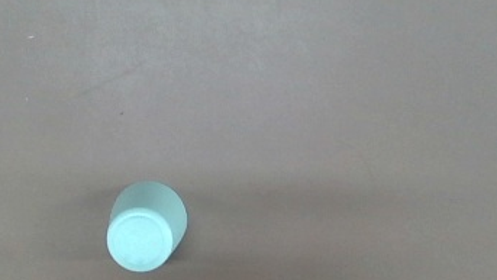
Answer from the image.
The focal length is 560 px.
i wonder if the light blue cup seen at <147, 227> is wider than 0.03 metres
Answer:
Yes.
The light blue cup seen at <147, 227> — depth? Report lengths in metres. Round it.
Answer:
Its depth is about 0.47 metres.
